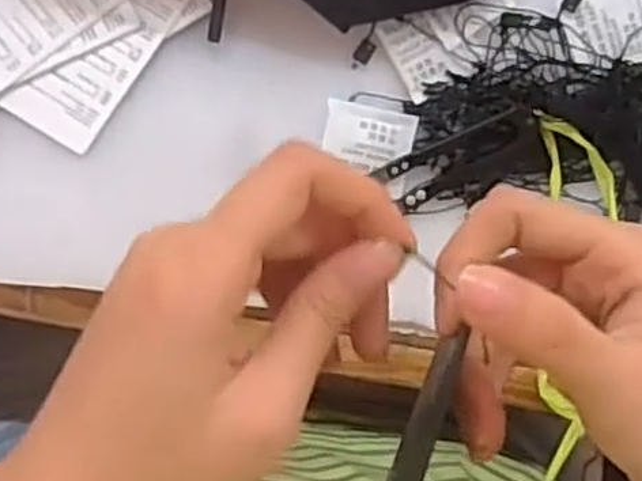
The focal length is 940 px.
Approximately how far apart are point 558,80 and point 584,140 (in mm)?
29

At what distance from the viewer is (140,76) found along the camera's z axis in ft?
1.305

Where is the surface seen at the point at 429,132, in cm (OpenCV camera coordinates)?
(4.8, -4.8, 40.7)

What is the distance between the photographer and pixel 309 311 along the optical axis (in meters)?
0.256

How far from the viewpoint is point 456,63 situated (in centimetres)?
40.7

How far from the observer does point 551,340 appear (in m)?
0.238

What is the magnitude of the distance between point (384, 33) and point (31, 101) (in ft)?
0.491

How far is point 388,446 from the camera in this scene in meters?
0.437

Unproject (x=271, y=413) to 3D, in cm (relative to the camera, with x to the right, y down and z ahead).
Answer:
(-1.2, 4.4, 25.1)

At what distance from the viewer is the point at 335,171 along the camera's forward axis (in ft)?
0.815

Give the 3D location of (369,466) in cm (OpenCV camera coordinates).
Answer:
(2.2, 9.7, 41.6)

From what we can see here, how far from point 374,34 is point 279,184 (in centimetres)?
18.5

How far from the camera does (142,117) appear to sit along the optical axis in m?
0.398

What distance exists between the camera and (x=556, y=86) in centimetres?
40.0

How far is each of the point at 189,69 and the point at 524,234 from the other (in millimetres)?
187

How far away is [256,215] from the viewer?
0.783ft
